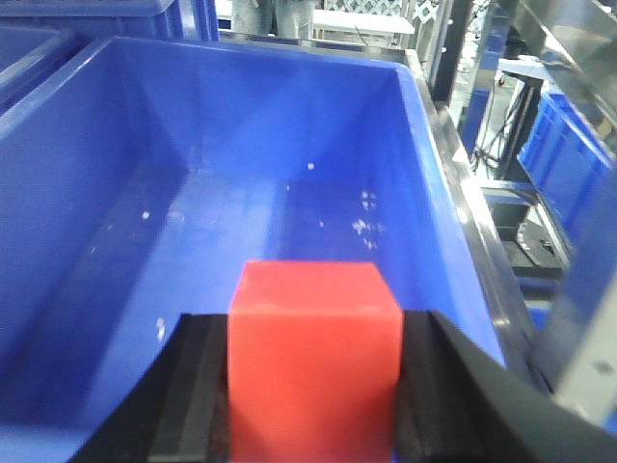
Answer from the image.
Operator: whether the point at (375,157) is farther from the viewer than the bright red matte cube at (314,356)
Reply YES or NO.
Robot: YES
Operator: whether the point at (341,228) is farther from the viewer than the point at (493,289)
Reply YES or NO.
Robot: YES
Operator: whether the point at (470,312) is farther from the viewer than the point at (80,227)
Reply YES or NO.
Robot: NO
